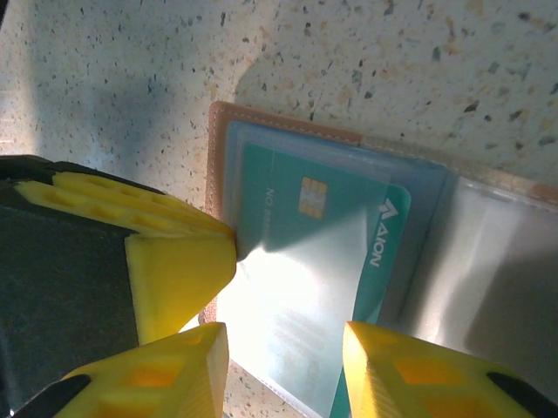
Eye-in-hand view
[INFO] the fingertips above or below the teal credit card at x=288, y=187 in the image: below
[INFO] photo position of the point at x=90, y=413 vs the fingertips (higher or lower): lower
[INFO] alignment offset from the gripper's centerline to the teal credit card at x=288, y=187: 0.1cm right and 3.4cm up
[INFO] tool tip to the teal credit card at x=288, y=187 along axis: 2.5cm
